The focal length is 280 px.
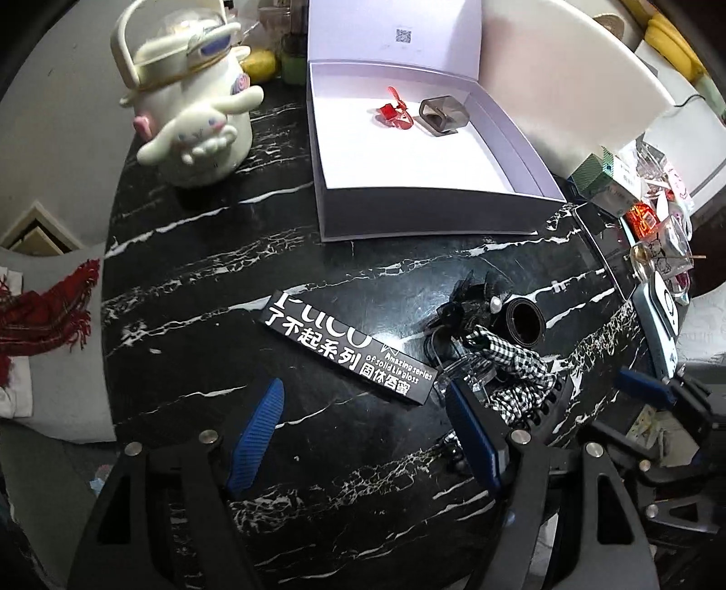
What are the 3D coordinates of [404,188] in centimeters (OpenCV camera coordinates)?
(2.8, -7.7, 16.8)

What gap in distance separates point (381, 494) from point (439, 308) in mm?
141

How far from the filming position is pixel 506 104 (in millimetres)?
262

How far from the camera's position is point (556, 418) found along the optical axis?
17.2 centimetres

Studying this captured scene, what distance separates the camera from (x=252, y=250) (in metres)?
0.201

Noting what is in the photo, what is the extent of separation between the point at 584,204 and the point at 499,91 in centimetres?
19.6

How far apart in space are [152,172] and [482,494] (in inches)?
17.26

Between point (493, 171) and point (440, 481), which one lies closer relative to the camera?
point (440, 481)

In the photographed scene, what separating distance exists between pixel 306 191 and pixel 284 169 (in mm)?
37

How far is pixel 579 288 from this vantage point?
0.239 meters

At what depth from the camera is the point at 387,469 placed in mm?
164

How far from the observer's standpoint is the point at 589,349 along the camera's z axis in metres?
0.216

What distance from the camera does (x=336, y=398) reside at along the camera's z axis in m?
0.176

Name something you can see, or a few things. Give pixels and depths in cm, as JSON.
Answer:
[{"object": "black bench", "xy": [218, 291], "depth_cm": 18.7}, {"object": "long black carton", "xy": [352, 347], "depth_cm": 16.8}, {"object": "open box", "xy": [436, 213], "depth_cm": 20.1}]

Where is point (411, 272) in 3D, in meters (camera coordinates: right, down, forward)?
(0.039, -0.026, 0.213)

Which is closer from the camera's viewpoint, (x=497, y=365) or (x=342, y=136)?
(x=497, y=365)

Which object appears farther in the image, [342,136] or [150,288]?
[342,136]

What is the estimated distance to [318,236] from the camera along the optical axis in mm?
213
